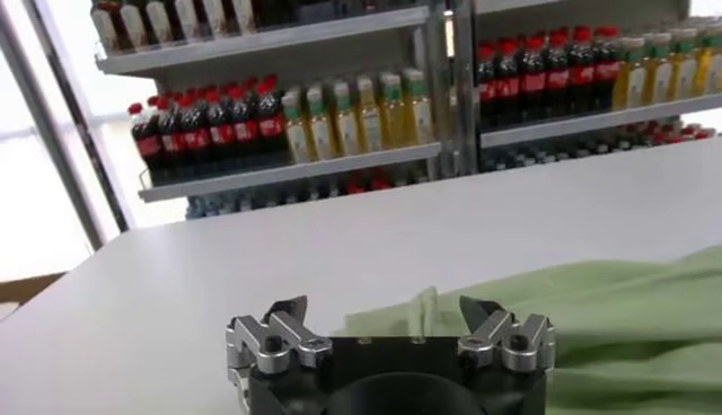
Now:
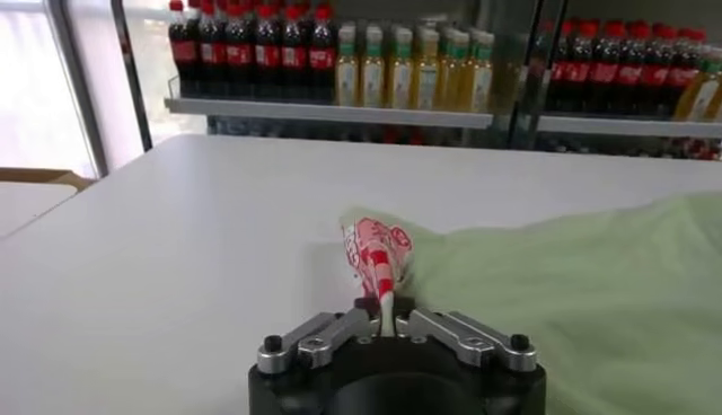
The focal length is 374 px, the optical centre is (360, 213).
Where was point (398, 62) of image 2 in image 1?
[342, 114]
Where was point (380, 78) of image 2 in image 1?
[328, 132]
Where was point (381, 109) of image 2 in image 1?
[335, 160]
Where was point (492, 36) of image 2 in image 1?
[421, 73]
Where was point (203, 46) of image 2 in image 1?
[164, 139]
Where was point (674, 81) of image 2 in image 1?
[602, 76]
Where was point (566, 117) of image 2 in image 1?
[511, 130]
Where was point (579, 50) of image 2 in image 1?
[505, 67]
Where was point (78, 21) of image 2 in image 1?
[64, 135]
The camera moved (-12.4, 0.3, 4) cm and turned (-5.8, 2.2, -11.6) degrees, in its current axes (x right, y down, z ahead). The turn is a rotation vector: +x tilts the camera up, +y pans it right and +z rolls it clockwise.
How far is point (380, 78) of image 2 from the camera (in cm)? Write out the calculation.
In image 1: (328, 132)
Lens distortion: small
With the camera's turn undone = (328, 132) rotated by (5.8, -2.2, 11.6) degrees = (334, 85)
Parallax in x = 334 - 380 = -46 px
Pixels from centre = 334 - 360 = -26 px
Depth = (focal length · move right - pixels from centre · move ahead) / parallax = (374 · (-12.4) - (-26) · 4) / (-46) = (-4637.6 - (-104)) / (-46) = -4533.6 / (-46) = 98.6 cm
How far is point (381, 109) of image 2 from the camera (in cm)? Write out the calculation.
In image 1: (335, 160)
Lens distortion: small
With the camera's turn undone = (335, 160) rotated by (5.8, -2.2, 11.6) degrees = (335, 115)
Parallax in x = 335 - 381 = -46 px
Pixels from centre = 335 - 360 = -25 px
Depth = (focal length · move right - pixels from centre · move ahead) / parallax = (374 · (-12.4) - (-25) · 4) / (-46) = (-4637.6 - (-100)) / (-46) = -4537.6 / (-46) = 98.6 cm
